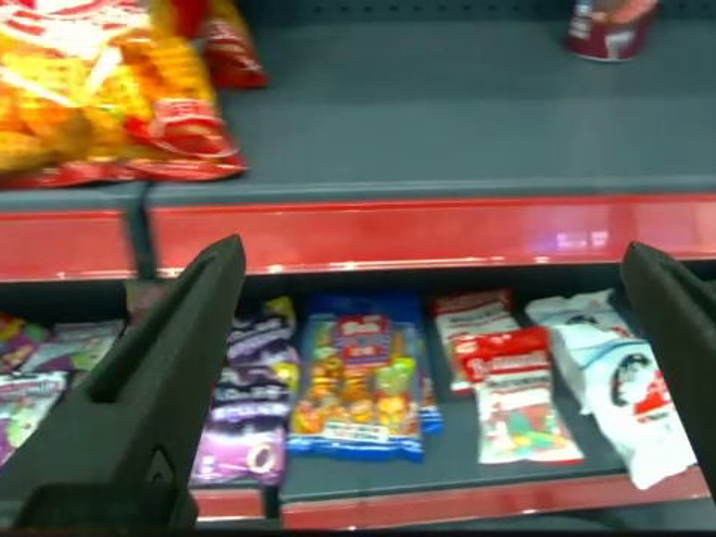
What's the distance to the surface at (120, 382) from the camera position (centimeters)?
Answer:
Approx. 8.4 centimeters
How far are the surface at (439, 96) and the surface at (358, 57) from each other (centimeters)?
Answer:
Approx. 9.6 centimeters
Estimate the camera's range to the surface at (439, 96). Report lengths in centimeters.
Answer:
Approx. 36.5 centimeters
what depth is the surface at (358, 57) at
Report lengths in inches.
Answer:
Approx. 16.6 inches
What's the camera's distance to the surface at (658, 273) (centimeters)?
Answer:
Approx. 10.7 centimeters
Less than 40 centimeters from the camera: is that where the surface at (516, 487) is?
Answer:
No
